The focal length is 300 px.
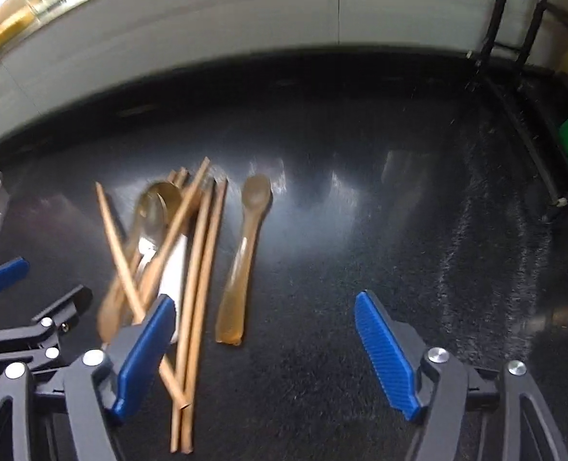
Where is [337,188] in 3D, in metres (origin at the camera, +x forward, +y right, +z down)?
(0.255, 0.047, -0.036)

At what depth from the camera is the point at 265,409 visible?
0.597ft

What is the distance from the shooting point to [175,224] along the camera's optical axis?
230mm

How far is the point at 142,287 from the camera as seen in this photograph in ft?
0.703

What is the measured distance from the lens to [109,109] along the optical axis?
1.066ft

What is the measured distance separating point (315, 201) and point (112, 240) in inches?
7.10

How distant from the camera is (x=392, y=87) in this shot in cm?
31.1

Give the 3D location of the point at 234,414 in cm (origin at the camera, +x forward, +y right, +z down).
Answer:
(18.1, -3.4, 13.3)

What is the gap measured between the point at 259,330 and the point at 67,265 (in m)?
0.209

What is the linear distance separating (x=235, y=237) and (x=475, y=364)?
224 mm

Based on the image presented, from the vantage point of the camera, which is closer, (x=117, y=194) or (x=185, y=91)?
(x=117, y=194)

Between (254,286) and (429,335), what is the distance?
14.0 cm

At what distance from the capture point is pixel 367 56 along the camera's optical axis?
0.295m

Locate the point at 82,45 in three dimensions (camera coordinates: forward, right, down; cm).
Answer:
(24.2, -24.0, -22.3)

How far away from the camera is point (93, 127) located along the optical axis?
0.335 metres

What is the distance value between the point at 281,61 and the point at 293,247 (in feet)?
0.714

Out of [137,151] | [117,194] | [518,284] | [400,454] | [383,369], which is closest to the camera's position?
[383,369]

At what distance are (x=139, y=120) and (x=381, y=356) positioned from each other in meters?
0.366

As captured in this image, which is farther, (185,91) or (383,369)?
(185,91)

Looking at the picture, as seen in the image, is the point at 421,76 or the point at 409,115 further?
the point at 421,76

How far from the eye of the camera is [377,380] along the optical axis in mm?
185

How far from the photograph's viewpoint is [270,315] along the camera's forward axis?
212mm

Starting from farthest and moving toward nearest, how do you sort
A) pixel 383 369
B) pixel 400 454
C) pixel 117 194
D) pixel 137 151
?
pixel 137 151 → pixel 117 194 → pixel 400 454 → pixel 383 369
